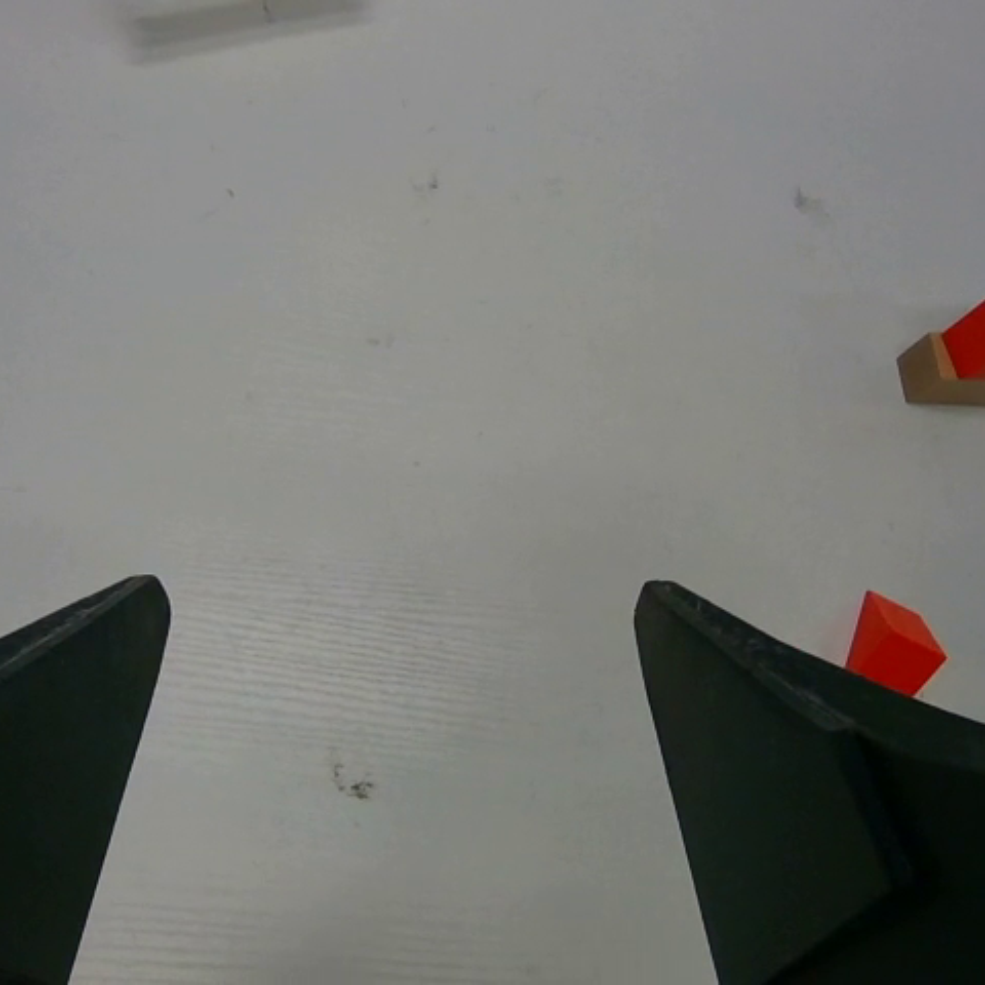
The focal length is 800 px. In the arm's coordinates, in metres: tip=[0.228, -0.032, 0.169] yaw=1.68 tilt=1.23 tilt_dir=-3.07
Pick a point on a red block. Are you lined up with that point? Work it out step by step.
Red block: at (897, 651)
Spot straight below the gripper: (366, 698)
Gap right in the image: about 0.206 m
Gap up in the image: about 0.019 m
Image right, in the arm's axes = (cos(yaw), sin(yaw)) = (cos(1.68), sin(1.68)) = (-0.109, 0.994)
Image up, in the arm's axes = (-sin(yaw), cos(yaw)) = (-0.994, -0.109)
Move = gap right * image right + gap up * image up = 0.206 * (-0.109, 0.994) + 0.019 * (-0.994, -0.109) = (-0.041, 0.203) m
New position = tip + move = (0.228, -0.032) + (-0.041, 0.203) = (0.187, 0.171) m
Distance to move = sqrt((-0.041)^2 + 0.203^2) = 0.207 m
Lined up (within 0.02 m)? 0.207 >= 0.02, so no
